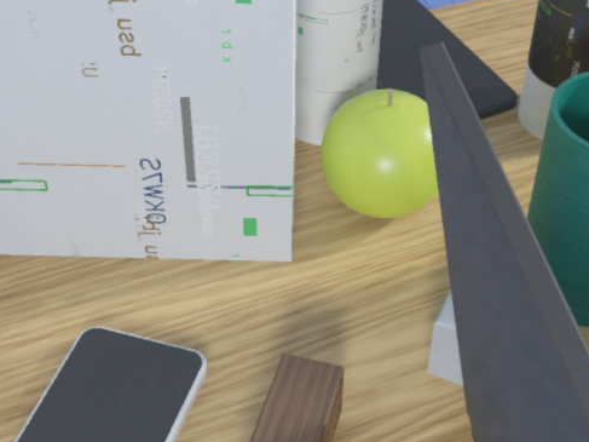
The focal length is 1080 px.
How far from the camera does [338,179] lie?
0.583m

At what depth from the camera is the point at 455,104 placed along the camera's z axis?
33.2 centimetres

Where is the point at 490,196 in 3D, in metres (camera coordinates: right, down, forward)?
(0.055, -0.007, 0.302)

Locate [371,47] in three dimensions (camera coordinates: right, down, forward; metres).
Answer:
(0.045, -0.101, 0.624)

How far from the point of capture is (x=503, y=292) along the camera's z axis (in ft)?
1.032

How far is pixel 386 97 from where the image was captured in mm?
584

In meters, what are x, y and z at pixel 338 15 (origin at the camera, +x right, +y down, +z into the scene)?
(0.024, -0.114, 0.595)

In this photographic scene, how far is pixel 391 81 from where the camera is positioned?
694mm

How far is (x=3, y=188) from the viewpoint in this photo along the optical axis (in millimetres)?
554

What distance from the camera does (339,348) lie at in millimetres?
543

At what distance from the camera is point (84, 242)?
1.903 feet

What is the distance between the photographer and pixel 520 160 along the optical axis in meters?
0.650
